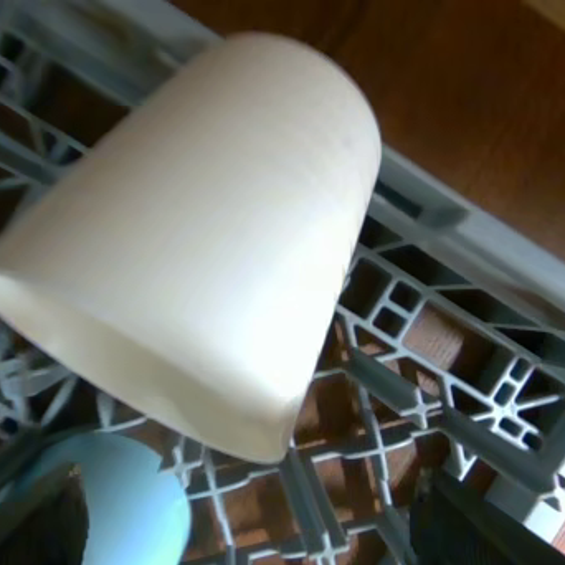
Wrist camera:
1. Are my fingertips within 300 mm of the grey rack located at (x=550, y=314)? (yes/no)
yes
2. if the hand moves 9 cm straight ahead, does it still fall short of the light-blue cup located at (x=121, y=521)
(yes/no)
no
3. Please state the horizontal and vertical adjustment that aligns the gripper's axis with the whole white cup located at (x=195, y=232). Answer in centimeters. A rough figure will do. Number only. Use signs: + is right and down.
(-1, -4)
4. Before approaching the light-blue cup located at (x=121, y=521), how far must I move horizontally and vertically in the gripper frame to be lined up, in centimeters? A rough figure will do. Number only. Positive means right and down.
(-4, 8)
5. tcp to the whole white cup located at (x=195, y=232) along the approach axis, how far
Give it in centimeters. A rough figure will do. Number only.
2
